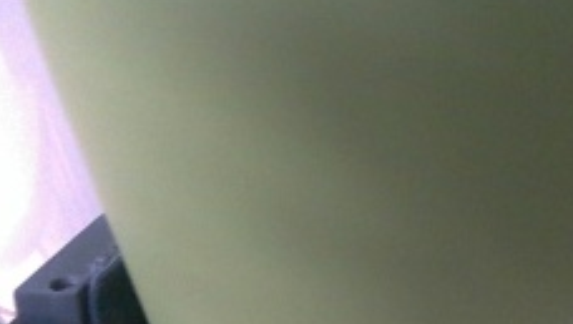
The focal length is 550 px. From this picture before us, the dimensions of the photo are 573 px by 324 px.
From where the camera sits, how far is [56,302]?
6.7cm

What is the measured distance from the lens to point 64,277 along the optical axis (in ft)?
0.232

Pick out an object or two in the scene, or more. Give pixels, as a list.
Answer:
- green bottle (431,141)

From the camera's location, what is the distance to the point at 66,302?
2.64 inches

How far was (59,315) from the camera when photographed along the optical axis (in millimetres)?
68

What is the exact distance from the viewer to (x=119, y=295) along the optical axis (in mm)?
73

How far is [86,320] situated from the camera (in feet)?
0.225

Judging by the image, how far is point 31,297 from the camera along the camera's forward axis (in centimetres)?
6.8
